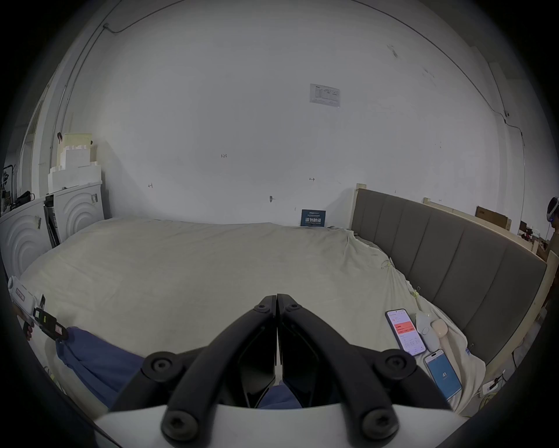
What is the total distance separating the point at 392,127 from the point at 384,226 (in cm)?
91.4

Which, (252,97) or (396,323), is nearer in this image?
(396,323)

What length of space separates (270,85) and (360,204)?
1015 mm

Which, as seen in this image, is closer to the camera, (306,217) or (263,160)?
(263,160)

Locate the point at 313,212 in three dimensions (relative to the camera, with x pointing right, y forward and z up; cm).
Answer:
(23.7, 116.1, 8.6)

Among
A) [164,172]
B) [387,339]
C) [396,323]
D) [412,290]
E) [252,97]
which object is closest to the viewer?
[387,339]

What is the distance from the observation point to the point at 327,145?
40.34 inches

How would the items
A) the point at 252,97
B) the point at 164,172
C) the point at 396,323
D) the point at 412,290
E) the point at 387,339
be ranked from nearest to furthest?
the point at 387,339
the point at 396,323
the point at 412,290
the point at 252,97
the point at 164,172

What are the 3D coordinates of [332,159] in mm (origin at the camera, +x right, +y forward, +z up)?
(366, 1055, 446)

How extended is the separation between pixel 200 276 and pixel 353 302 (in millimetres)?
498

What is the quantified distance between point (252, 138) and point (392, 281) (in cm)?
109.5

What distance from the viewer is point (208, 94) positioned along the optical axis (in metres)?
0.865

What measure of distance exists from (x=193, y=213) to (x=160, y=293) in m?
0.835

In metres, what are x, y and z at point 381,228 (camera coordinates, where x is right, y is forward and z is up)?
(0.509, 0.731, -0.019)

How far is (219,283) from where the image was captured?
19.26 inches

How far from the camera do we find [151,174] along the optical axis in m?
1.009

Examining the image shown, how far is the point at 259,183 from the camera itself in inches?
42.76

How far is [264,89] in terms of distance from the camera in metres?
0.884

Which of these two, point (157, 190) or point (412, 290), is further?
point (157, 190)

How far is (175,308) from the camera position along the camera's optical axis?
356mm

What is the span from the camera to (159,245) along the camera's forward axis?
0.667 meters

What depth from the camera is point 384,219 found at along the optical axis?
2.329 feet

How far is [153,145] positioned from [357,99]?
1590 mm
